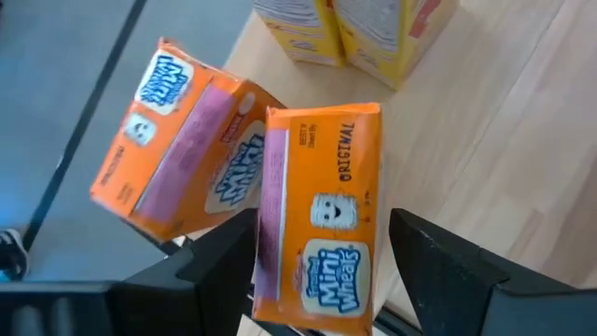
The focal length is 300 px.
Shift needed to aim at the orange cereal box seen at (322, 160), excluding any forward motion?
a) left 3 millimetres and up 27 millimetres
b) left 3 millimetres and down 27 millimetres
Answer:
a)
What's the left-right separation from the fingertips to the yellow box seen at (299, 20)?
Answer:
left 11 millimetres
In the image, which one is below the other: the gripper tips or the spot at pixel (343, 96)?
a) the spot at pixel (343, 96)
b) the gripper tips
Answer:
b)
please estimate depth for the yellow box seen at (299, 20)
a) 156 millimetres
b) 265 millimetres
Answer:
a)
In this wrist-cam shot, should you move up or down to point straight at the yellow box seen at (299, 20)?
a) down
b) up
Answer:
b)
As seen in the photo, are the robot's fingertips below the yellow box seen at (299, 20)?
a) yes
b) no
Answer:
a)
